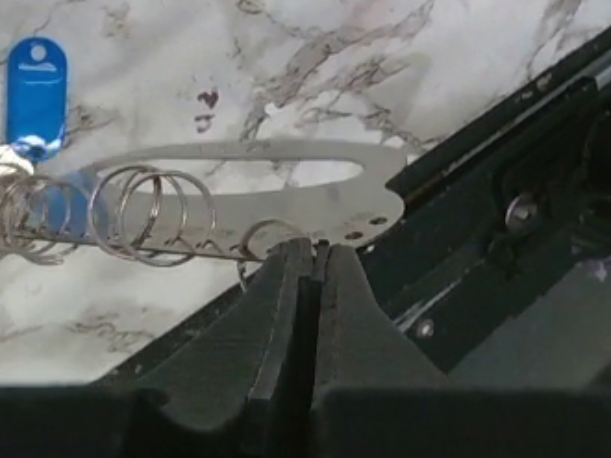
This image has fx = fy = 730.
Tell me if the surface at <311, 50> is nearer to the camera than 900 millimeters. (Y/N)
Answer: Y
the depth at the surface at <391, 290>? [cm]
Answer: 43.5 centimeters.
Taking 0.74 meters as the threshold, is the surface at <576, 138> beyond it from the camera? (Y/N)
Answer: N
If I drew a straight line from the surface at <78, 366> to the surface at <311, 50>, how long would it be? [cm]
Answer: ~18.3 centimeters
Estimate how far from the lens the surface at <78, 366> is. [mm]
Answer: It's roughly 341 millimeters from the lens.
